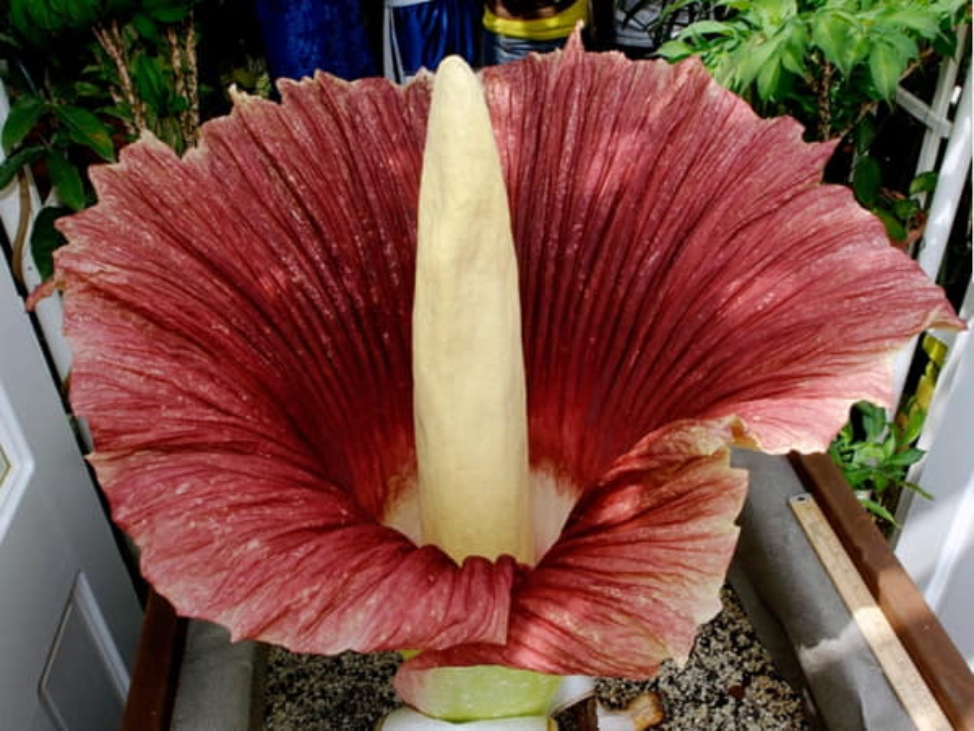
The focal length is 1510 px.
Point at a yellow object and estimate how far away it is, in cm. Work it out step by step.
Location: (466, 335)
Edges: (456, 57), (476, 554)
Size in pixels = √((476 − 456)² + (554 − 57)²) = 497 px
True size ≈ 59.8 cm
Depth = focal length × true size / size in pixels = 1510 × 59.8 / 497 = 181.7 cm
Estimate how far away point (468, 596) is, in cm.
159.2
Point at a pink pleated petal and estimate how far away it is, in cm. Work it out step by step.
Location: (267, 374)
Edges: (237, 106), (320, 652)
Size in pixels = √((320 − 237)² + (652 − 106)²) = 552 px
True size ≈ 67.4 cm
Depth = focal length × true size / size in pixels = 1510 × 67.4 / 552 = 184.4 cm
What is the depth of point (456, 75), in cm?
167.4
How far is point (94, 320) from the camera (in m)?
1.745
